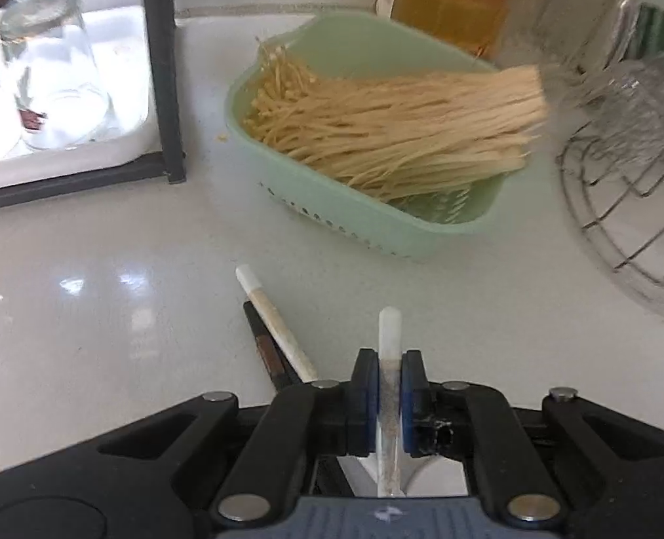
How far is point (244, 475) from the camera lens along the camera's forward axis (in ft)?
0.225

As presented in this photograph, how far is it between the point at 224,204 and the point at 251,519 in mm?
221

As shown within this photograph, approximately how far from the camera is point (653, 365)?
24.6cm

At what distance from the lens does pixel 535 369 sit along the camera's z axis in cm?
23.7

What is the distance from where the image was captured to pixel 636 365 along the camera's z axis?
245mm

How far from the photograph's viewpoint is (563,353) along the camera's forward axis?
244 mm

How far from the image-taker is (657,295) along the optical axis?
273 millimetres

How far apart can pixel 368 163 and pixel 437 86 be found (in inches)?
1.97

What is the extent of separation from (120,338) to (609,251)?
0.961ft

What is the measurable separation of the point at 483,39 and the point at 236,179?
0.194m

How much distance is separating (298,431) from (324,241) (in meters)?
0.181

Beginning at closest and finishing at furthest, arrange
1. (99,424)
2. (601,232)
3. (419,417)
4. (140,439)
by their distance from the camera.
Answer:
(140,439) < (419,417) < (99,424) < (601,232)

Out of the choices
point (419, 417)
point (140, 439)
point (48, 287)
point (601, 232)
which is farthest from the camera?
point (601, 232)

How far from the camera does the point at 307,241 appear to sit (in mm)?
258

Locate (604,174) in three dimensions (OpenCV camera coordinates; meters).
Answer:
(0.199, -0.070, 0.318)

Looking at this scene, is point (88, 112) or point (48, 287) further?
point (88, 112)

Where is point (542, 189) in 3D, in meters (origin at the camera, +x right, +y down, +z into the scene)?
(0.139, -0.053, 0.303)

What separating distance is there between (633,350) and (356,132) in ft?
0.669

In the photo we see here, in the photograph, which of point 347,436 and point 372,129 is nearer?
point 347,436

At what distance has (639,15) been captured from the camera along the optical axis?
27.7 cm

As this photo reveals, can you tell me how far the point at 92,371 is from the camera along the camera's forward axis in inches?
8.15

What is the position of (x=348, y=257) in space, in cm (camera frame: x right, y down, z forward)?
(0.8, -0.6, 25.6)

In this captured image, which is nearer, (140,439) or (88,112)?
(140,439)
